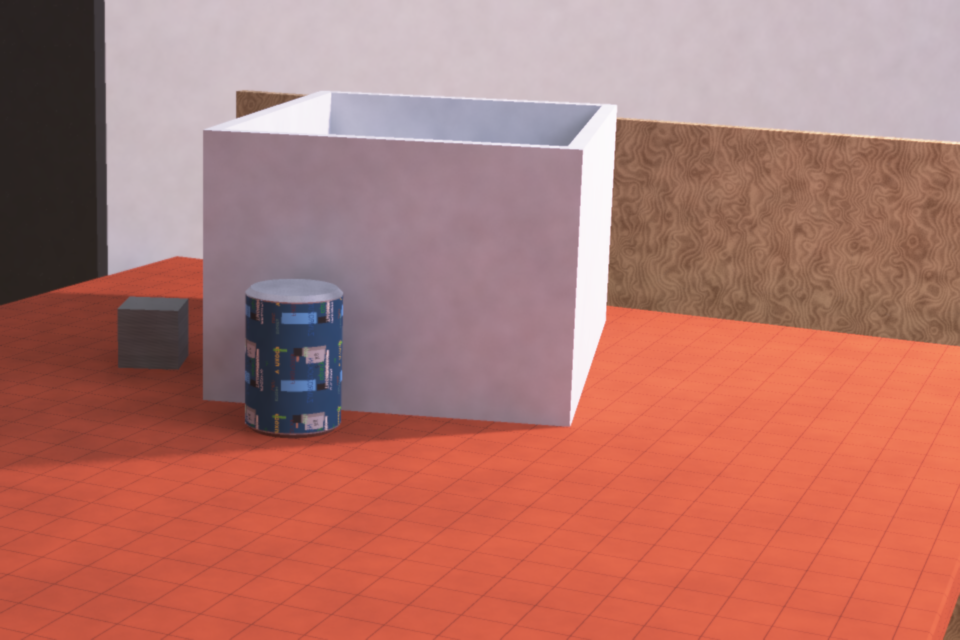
Question: I'd like the distance from the camera to the cube @ (152, 333). No need to be exact.
Answer: 1.5 m

Question: I'd like the distance from the camera to the can @ (293, 357). No need to be exact.
Answer: 1.3 m

Question: I'd like the distance from the camera to point (840, 85). No need to be exact.
Answer: 5.6 m

Question: I'd like the distance from the camera to point (370, 460). No need to be exact.
Answer: 1.2 m

Question: I'd like the distance from the camera to point (416, 566). No need to be exact.
Answer: 1.0 m

Question: I'd like the distance from the camera to point (263, 407). No need to be exact.
Answer: 1.3 m

Question: Estimate the distance between the camera and point (576, 251). No need to be exact.
Answer: 1.3 m

